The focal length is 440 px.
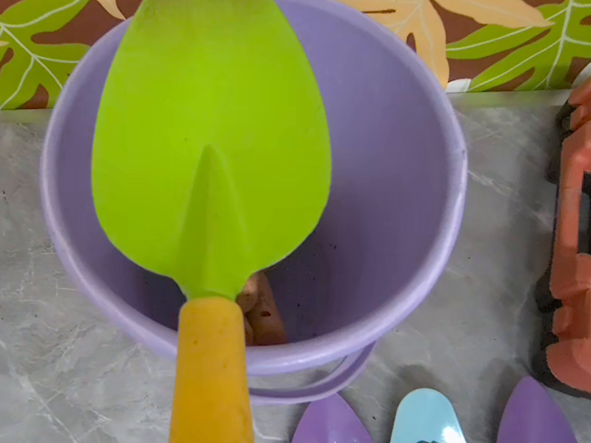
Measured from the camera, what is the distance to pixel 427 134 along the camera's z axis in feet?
0.822

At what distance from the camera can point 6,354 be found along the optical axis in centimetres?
31.7

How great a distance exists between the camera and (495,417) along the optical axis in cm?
36.2

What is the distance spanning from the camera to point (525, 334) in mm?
398

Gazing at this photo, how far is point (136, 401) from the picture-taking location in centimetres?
31.9

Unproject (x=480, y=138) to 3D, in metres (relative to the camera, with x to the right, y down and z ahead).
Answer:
(0.172, -0.071, 0.487)

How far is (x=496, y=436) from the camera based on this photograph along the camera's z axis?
0.355 metres

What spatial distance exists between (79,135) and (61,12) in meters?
0.221

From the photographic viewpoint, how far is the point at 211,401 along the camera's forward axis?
90 millimetres

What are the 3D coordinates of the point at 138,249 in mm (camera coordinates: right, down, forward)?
(-46, 8, 123)

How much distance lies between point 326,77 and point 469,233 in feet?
0.715

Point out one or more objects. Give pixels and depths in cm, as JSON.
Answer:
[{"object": "green trowel", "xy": [210, 121], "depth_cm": 13.5}, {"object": "purple bucket", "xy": [393, 203], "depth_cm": 26.6}]

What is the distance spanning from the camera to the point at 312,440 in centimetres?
32.0

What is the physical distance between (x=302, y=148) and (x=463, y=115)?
1.333 ft

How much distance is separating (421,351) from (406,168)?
0.575 ft

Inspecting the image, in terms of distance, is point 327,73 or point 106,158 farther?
point 327,73

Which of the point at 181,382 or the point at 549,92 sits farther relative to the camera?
the point at 549,92

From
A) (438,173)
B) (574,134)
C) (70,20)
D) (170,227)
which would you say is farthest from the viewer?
(574,134)
